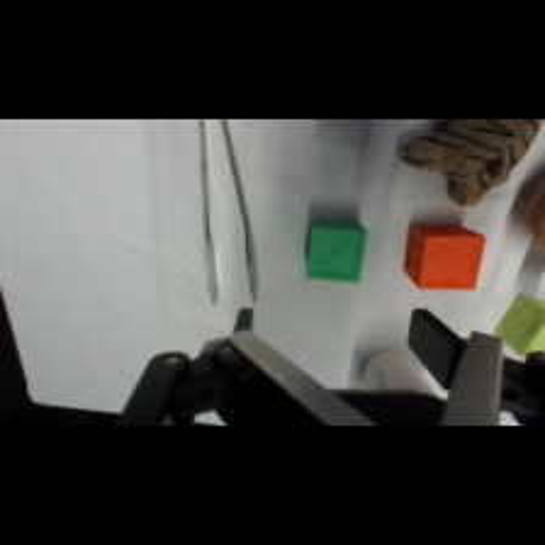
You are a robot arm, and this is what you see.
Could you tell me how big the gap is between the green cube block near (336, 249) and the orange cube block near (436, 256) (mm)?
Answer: about 53 millimeters
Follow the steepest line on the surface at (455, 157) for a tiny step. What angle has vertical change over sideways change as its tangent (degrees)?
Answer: about 47°
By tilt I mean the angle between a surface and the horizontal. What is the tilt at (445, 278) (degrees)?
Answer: about 1°
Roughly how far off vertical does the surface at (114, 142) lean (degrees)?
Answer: about 90°
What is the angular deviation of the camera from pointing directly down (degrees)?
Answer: about 20°
